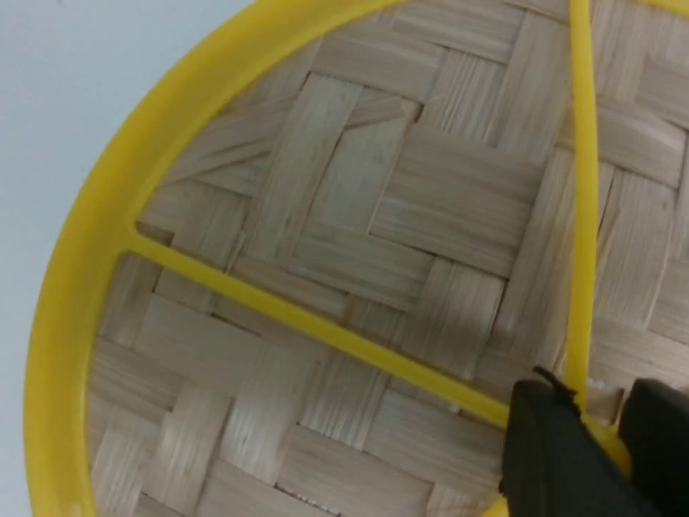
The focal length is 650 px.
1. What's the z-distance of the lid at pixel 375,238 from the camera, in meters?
Looks like 0.129 meters.
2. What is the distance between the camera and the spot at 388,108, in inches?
5.3 inches, roughly.
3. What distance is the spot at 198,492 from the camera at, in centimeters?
Looks like 13.2 centimeters.
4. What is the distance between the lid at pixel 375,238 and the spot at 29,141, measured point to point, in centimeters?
32.8 centimeters
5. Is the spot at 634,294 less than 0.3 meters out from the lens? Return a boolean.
true
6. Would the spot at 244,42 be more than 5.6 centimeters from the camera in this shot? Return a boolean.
true
